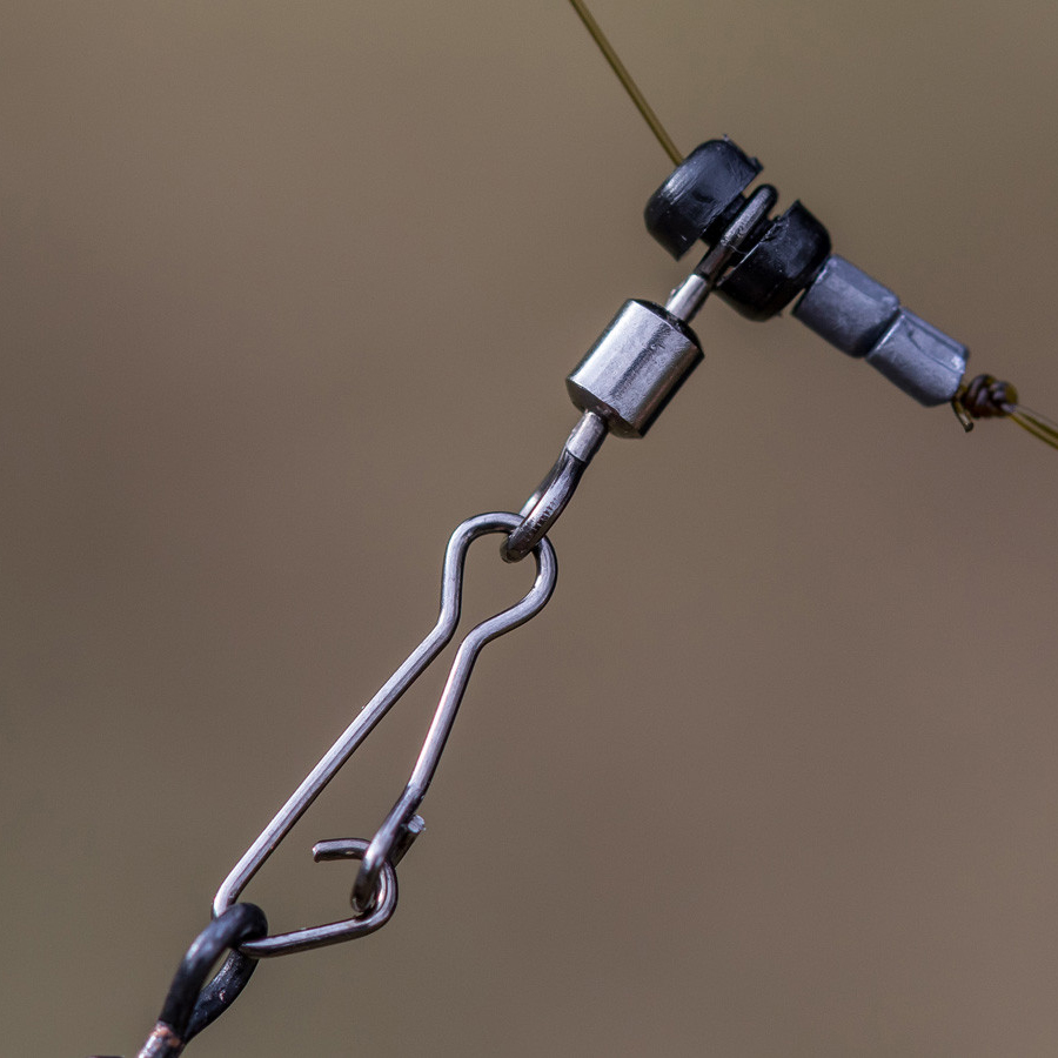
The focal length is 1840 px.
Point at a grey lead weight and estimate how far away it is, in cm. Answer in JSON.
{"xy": [883, 332], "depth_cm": 6.6}
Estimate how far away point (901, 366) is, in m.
0.066
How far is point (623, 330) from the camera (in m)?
0.064
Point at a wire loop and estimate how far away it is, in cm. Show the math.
Position in the image: (354, 735)
Endpoints: (276, 953), (520, 520)
Size in pixels = √((520 − 276)² + (953 − 520)²) = 497 px
Actual size ≈ 1.7 cm
Distance from the camera = focal length × actual size / size in pixels = 1840 × 1.7 / 497 = 6.3 cm
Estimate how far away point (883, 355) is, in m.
0.066
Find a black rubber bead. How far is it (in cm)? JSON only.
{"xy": [700, 195], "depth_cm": 6.5}
